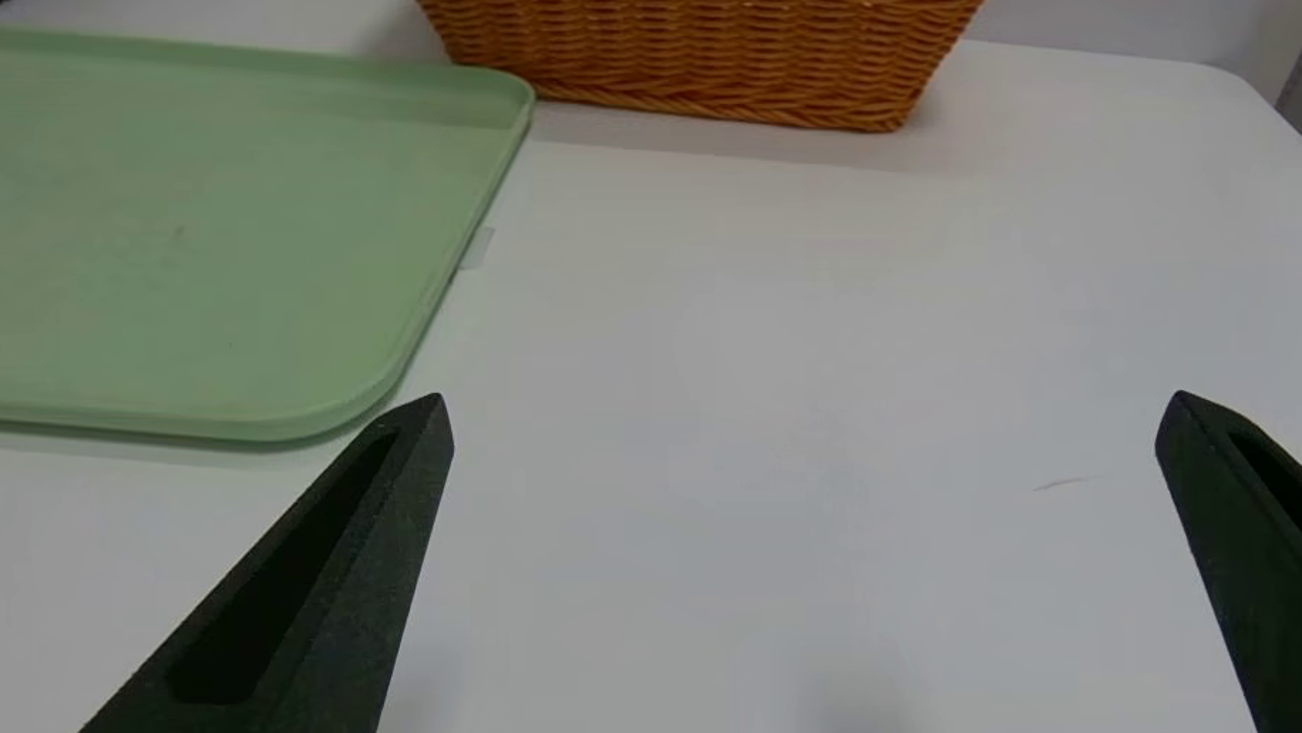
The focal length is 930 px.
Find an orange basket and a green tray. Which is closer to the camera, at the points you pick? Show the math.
Orange basket: pixel (793, 34), depth ≈ 40.6 cm
Green tray: pixel (141, 227), depth ≈ 32.8 cm
Comparison: 32.8 < 40.6
Closer: green tray
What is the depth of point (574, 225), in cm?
35.8
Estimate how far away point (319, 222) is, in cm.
34.0
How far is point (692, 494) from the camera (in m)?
0.257
